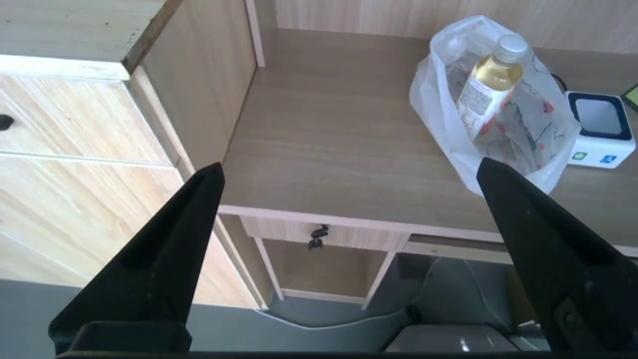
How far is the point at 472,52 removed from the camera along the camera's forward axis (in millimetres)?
547

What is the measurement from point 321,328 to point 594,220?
77.9 cm

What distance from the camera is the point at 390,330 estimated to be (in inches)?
40.13

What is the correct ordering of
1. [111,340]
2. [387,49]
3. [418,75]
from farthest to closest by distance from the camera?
1. [387,49]
2. [418,75]
3. [111,340]

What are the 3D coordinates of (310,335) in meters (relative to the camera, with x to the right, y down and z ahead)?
(-0.011, 0.458, 1.016)

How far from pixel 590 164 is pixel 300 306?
0.840m

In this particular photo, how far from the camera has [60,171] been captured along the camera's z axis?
416 millimetres

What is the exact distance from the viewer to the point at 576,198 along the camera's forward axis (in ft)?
1.605

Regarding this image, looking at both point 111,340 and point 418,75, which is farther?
point 418,75

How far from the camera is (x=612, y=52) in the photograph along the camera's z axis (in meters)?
0.683

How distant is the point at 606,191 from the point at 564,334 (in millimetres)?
562

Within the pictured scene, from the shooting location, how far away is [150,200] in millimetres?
461

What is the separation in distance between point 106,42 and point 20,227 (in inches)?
19.99

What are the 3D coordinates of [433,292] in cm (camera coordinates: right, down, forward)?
(38.6, 34.7, 107.4)

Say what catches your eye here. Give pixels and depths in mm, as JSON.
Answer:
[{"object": "bag", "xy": [469, 150], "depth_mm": 440}]

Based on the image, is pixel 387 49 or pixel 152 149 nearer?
pixel 152 149

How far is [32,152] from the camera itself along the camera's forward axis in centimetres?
39.0

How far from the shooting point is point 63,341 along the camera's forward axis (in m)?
0.067
